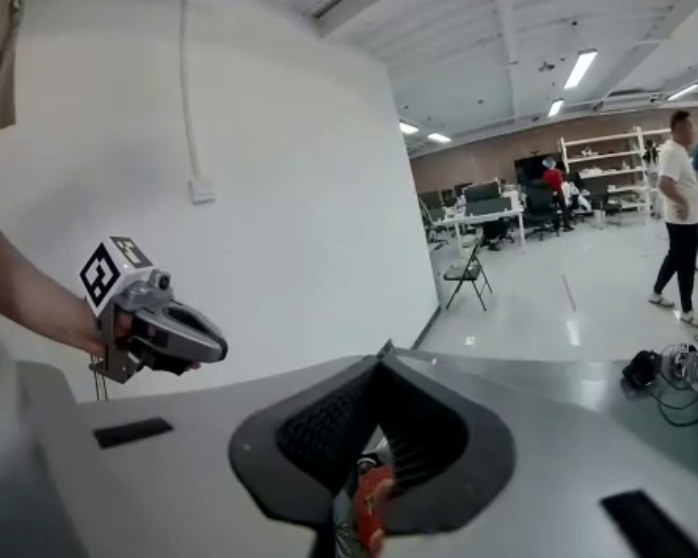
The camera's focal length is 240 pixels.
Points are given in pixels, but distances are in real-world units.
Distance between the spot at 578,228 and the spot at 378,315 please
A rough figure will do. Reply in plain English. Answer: Roughly 5.1 m in a straight line.
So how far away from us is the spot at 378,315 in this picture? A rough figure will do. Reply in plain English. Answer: 1.7 m from the camera.
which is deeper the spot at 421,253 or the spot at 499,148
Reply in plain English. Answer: Farther: the spot at 499,148
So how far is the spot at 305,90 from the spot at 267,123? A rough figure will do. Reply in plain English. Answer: 0.4 m
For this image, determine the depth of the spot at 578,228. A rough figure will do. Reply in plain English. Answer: Its depth is about 3.5 m.
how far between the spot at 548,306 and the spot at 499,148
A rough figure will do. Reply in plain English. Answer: Roughly 3.8 m.
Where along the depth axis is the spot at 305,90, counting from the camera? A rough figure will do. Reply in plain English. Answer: Around 1.2 m.
